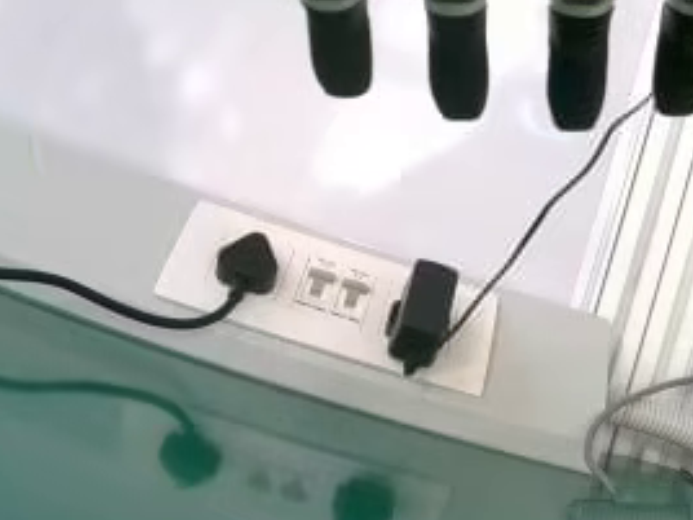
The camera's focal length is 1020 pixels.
Given the point at (453, 203) and the point at (531, 459), return the one closer to the camera.
[A] the point at (453, 203)
[B] the point at (531, 459)
[B] the point at (531, 459)
Given the point at (65, 353) and the point at (528, 55), return the one closer to the camera.
[A] the point at (65, 353)
[B] the point at (528, 55)
[A] the point at (65, 353)
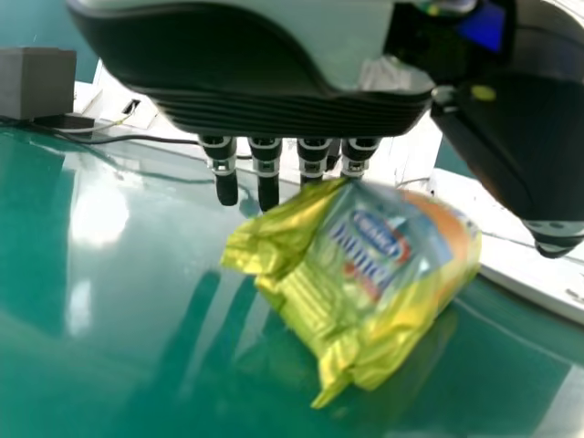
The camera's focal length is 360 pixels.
Given the point at (109, 132) and the point at (38, 129), return the one closer to the camera.
[A] the point at (109, 132)
[B] the point at (38, 129)
[B] the point at (38, 129)
Given the point at (33, 94) and the point at (120, 130), return the one closer to the camera.
[A] the point at (120, 130)
[B] the point at (33, 94)
[B] the point at (33, 94)
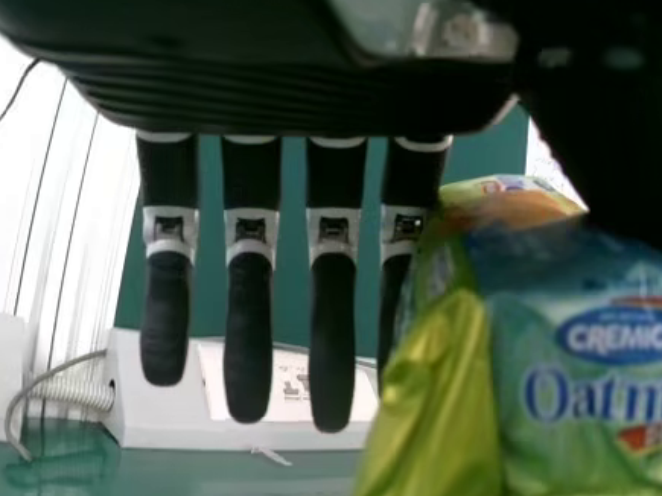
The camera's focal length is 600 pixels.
Given the point at (116, 484) and the point at (215, 441), return the one closer to the camera.
[A] the point at (116, 484)
[B] the point at (215, 441)
[A] the point at (116, 484)
Given the point at (34, 189) and the point at (11, 460), return the one closer to the camera.
[A] the point at (34, 189)
[B] the point at (11, 460)
[B] the point at (11, 460)
